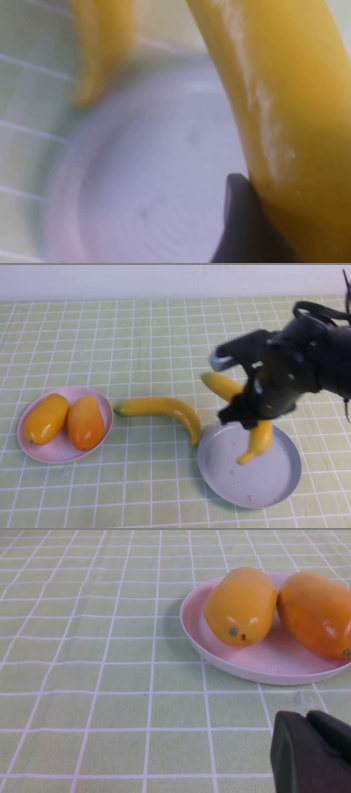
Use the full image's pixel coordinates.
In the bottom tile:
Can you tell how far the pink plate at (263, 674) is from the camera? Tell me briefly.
281 millimetres.

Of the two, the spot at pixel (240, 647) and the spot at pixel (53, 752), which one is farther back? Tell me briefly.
The spot at pixel (240, 647), I'd say.

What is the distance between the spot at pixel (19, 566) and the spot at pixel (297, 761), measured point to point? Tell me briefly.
Best guess: 509 millimetres.

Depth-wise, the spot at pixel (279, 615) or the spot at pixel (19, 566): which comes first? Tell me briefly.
Should be the spot at pixel (279, 615).

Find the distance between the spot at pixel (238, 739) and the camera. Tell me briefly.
Depth: 256 millimetres.

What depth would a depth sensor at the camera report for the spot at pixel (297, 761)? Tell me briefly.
Close to 77 millimetres.

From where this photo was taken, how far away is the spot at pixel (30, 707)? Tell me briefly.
284 millimetres.

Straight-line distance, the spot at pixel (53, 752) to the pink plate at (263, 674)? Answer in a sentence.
It's about 179 millimetres.

